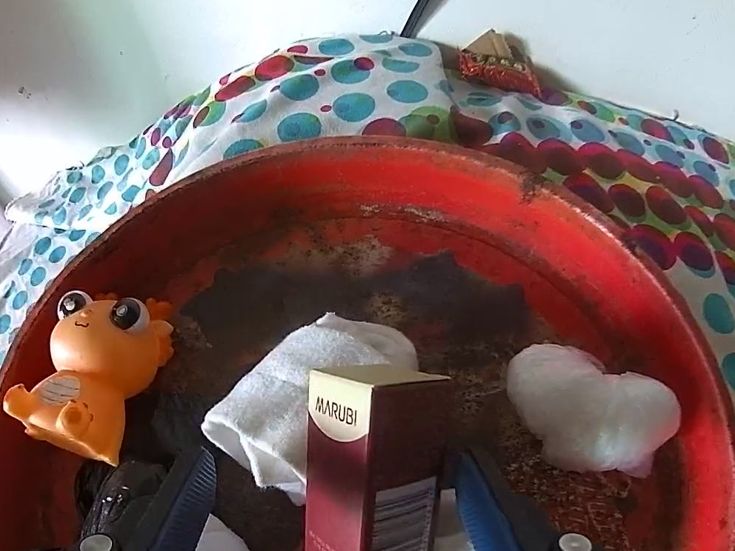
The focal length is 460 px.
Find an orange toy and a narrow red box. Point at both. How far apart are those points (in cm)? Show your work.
Orange toy: at (107, 347), depth: about 16.5 cm
Narrow red box: at (375, 421), depth: about 10.5 cm
Gap in the image plane: about 10.0 cm
Depth gap = 16.5 - 10.5 = 6.0 cm
Straight-line distance = sqrt(gap in the image plane^2 + depth gap^2) = sqrt(10.0^2 + 6.0^2) = 11.7 cm
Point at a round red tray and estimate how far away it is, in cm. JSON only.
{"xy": [445, 244], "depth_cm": 21.9}
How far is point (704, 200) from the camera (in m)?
0.222
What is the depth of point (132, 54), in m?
0.338
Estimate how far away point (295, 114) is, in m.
0.241
